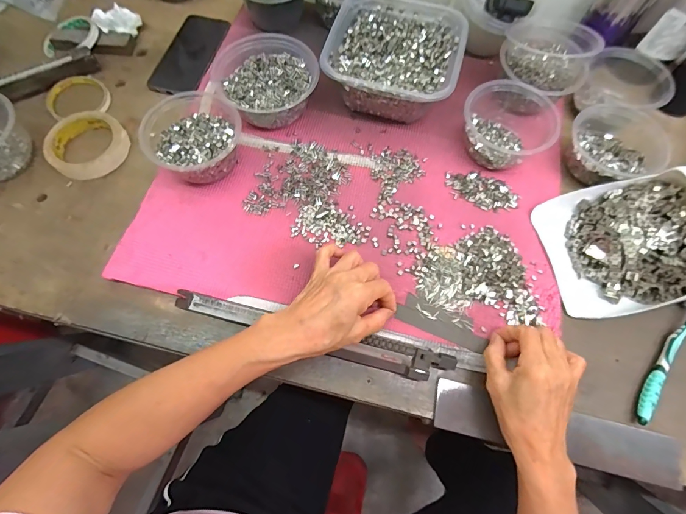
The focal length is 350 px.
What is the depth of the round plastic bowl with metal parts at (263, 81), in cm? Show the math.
Edges: (208, 80), (318, 80)
Actual size ≈ 15.2 cm
Size in the image = 318 - 208 = 110 px
Distance = focal length · actual size / size in the image = 350 · 15.2 / 110 = 48.4 cm
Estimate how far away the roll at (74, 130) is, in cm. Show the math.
Edges: (43, 145), (130, 145)
Actual size ≈ 11.9 cm
Size in the image = 130 - 43 = 87 px
Distance = focal length · actual size / size in the image = 350 · 11.9 / 87 = 47.9 cm
